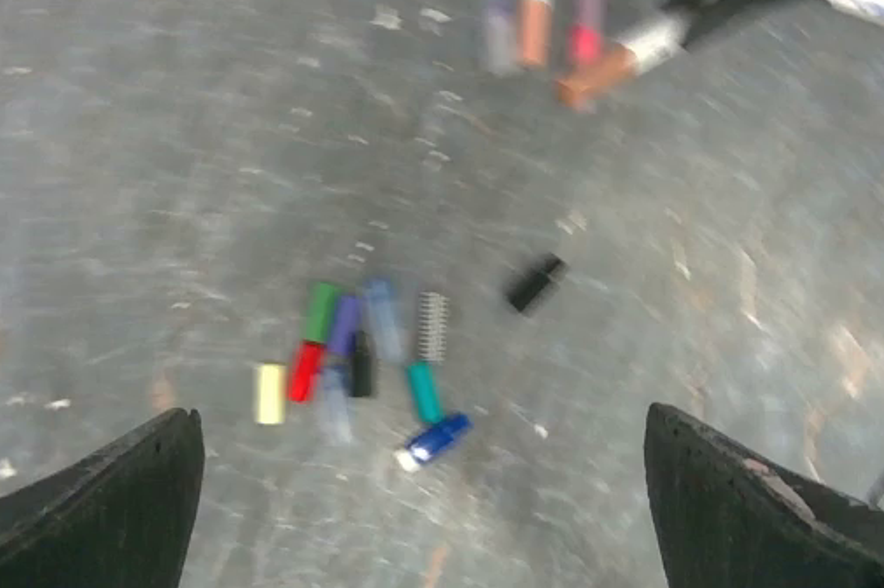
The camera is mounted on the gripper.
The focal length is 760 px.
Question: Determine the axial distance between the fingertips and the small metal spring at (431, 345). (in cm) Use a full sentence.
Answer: Measured along the approach axis, the fingertips are short of the small metal spring at (431, 345) by 16.2 cm.

